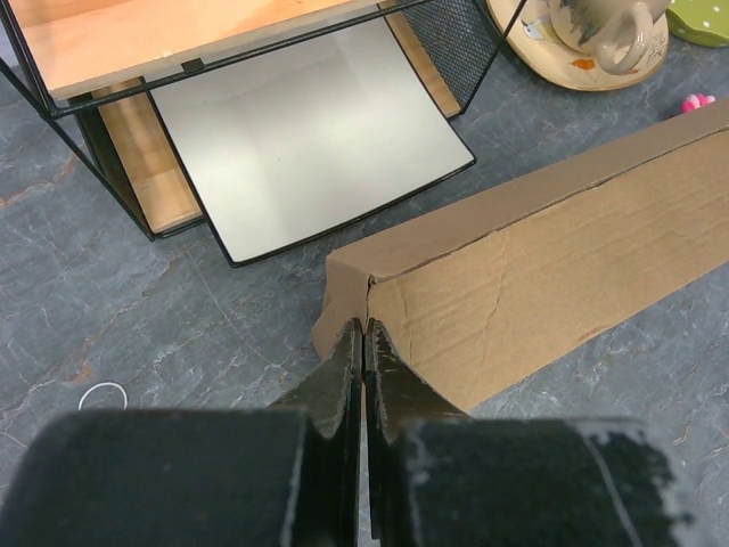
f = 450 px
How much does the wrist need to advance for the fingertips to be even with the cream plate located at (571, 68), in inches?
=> Around 14.3 in forward.
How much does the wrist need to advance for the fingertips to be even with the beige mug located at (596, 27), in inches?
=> Around 13.8 in forward.
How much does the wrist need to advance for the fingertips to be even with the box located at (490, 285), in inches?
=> Around 1.3 in forward.
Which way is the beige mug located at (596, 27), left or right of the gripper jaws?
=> Right, that's it.
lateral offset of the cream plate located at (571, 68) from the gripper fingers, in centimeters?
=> Looks like 20.4 cm right.
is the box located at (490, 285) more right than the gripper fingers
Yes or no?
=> yes
